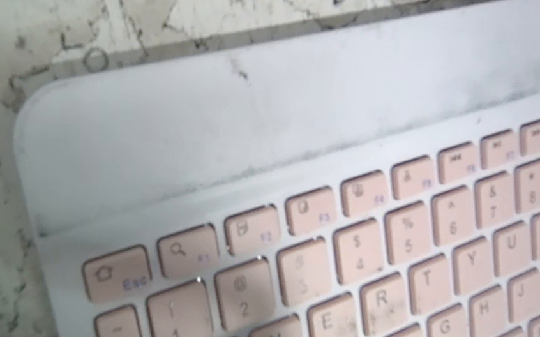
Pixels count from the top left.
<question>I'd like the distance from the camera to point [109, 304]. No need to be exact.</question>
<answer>Depth: 0.09 m.</answer>
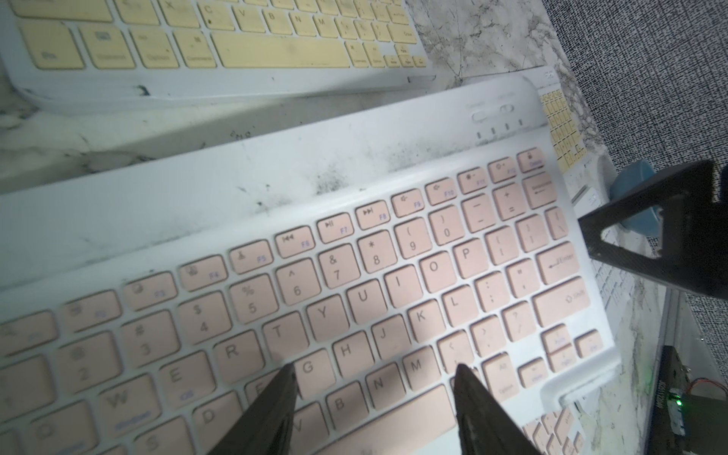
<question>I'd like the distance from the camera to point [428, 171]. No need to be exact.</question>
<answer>Depth: 0.11 m.</answer>
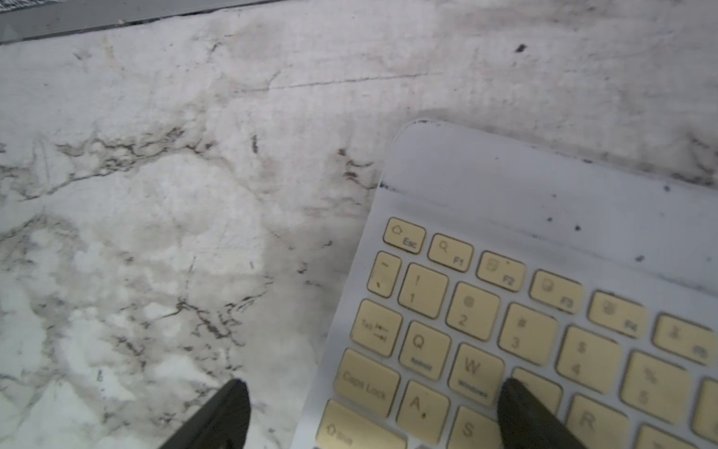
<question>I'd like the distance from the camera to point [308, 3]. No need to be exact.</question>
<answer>Depth: 0.14 m.</answer>
